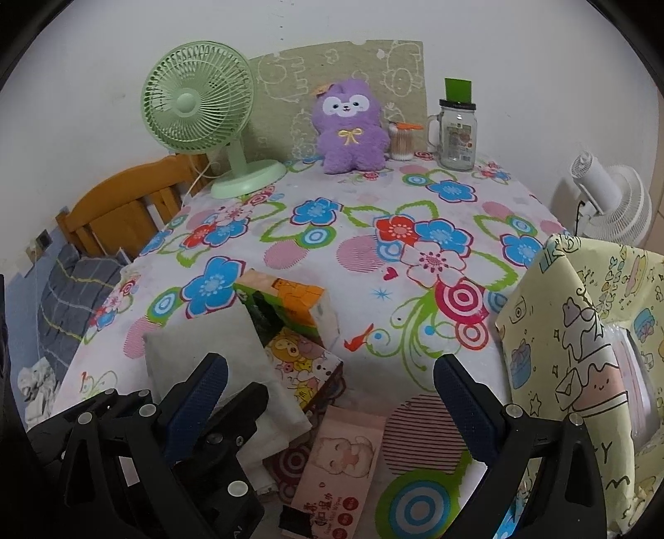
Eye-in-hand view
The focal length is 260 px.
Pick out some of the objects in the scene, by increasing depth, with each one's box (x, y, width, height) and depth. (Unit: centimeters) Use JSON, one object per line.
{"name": "pink box", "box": [291, 406, 95, 133], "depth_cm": 11.3}
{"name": "yellow cartoon box", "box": [265, 327, 77, 85], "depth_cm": 15.6}
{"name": "yellow cartoon box", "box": [233, 269, 106, 80], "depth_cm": 16.8}
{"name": "green fan", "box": [142, 41, 144, 158], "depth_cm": 28.3}
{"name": "glass mason jar", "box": [427, 100, 50, 71], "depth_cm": 39.1}
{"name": "purple plush toy", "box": [312, 78, 78, 96], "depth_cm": 40.5}
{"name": "cotton swab container", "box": [388, 122, 35, 39], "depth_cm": 44.2}
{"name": "beige patterned board", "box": [243, 40, 184, 121], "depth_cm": 52.4}

